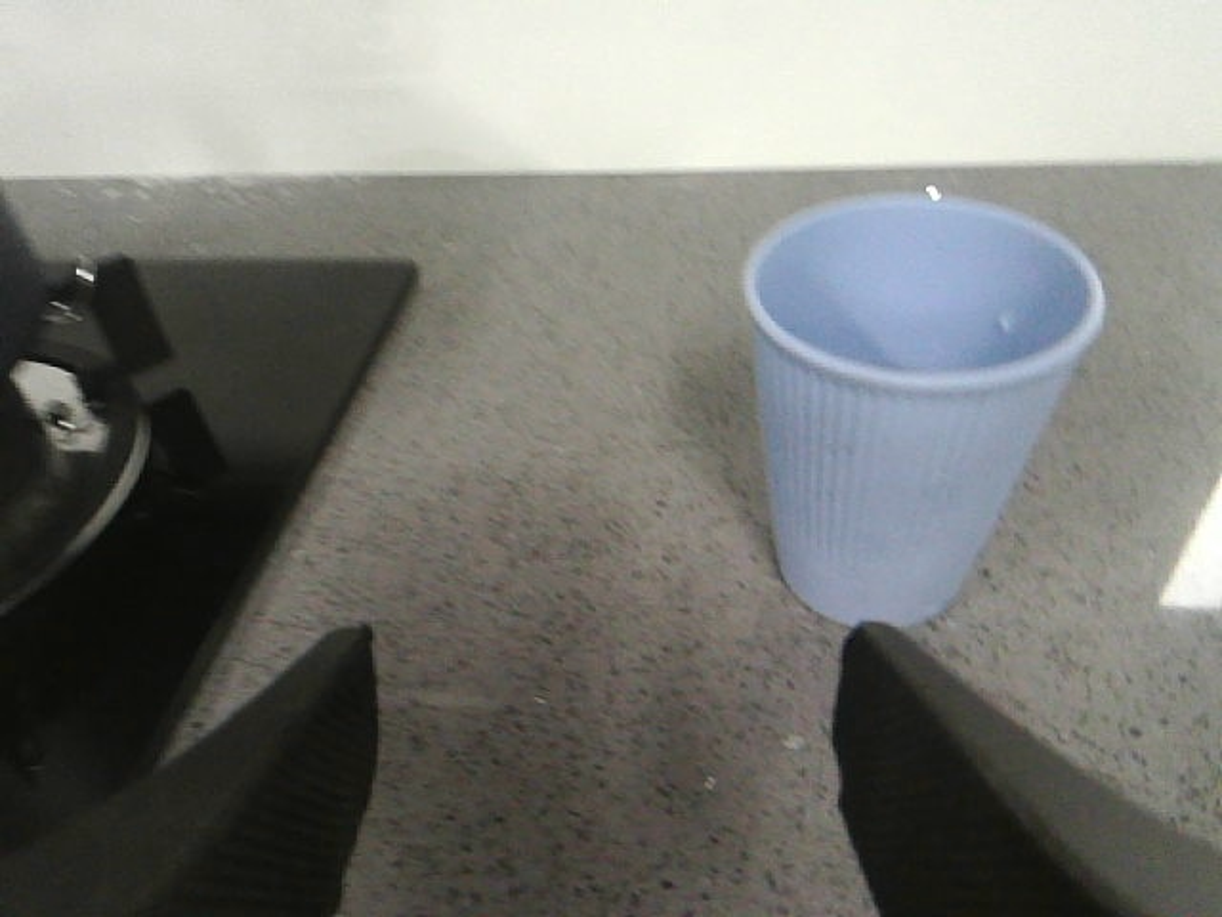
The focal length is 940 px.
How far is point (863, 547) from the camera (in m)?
0.249
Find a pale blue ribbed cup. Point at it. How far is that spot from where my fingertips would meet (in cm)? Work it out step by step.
Where the fingertips would meet: pixel (629, 694), depth ≈ 11.7 cm
Pale blue ribbed cup: pixel (927, 325), depth ≈ 26.5 cm
Ahead = object depth − fingertip depth = 26.5 − 11.7 = 14.8 cm
Right of the fingertips ≈ 8.7 cm
Down from the fingertips ≈ -6.3 cm
Total distance = √(ahead² + right² + down²) = √(14.8² + 8.7² + (-6.3)²) = 18.3 cm
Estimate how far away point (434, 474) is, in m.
0.345
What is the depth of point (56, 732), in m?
0.270
